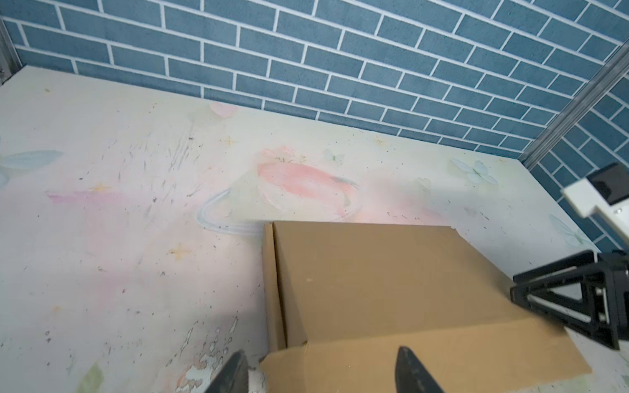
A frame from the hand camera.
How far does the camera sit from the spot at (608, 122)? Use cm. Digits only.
66.3
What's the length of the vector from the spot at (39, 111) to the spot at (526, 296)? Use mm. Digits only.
675
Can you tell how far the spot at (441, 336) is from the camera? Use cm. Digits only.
23.2
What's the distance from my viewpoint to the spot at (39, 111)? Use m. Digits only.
0.425
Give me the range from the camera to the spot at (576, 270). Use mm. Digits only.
256
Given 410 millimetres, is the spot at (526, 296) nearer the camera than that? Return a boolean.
True
